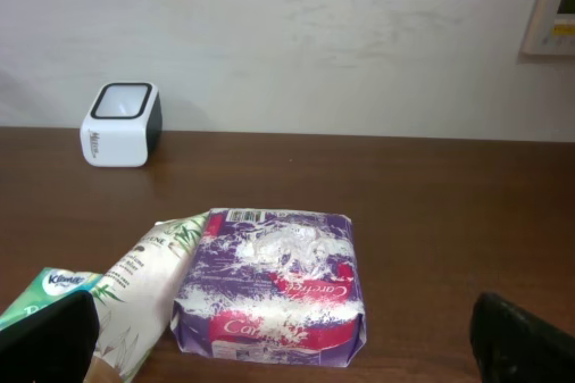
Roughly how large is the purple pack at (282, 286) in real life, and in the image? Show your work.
Real size ≈ 12.1 cm
Edges: (183, 281), (360, 291)
Size in the image = √((360 − 183)² + (291 − 281)²) = 177 px
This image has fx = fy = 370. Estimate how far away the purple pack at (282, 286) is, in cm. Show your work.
Distance from the camera = focal length × real size ÷ size in the image = 370 × 12.1 ÷ 177 = 25.3 cm
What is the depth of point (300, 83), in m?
0.591
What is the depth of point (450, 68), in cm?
56.6
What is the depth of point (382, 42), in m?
0.552
